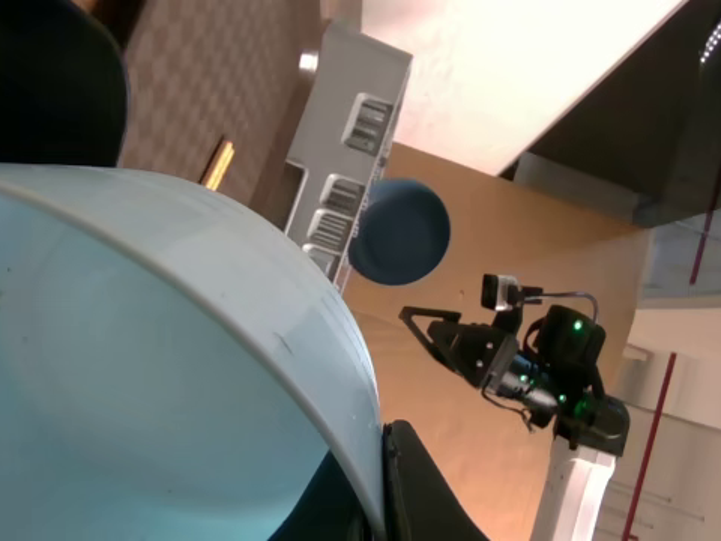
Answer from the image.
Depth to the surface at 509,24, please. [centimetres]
Approximately 67.2 cm.
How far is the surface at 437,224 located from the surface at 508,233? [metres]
Approximately 0.347 m.
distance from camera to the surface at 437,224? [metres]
Approximately 0.891 m.
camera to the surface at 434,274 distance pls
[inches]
Approximately 44.9 in.
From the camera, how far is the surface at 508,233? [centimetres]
Approximately 116.4 cm.
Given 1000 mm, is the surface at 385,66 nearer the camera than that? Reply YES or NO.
YES.
